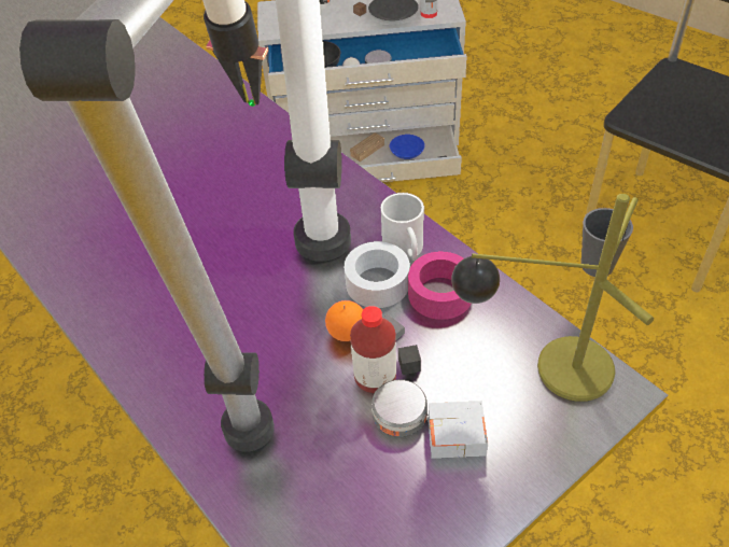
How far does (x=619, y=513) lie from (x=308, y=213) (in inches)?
45.96

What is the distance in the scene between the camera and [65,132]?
172.9 centimetres

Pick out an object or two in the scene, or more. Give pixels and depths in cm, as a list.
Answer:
- can [400,407]: 119.0 cm
- bottle [373,350]: 116.7 cm
- ball [475,280]: 106.4 cm

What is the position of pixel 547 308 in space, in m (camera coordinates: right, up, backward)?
(0.312, -0.060, -1.348)

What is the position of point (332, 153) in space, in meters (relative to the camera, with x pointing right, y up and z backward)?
(-0.053, 0.196, -1.295)

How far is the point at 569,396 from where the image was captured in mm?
1217

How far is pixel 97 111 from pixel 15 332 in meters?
2.033

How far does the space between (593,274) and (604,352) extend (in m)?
0.127

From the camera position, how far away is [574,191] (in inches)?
107.83

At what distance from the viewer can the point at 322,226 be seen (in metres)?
1.404

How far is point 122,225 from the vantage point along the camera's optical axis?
5.014 ft

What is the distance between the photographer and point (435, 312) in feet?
4.366

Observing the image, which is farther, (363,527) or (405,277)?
(405,277)

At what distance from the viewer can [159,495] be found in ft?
6.717

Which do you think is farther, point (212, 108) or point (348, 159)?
point (212, 108)

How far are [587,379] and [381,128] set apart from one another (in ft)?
5.748

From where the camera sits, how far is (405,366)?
1.254 meters

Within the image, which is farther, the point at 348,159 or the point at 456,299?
the point at 348,159
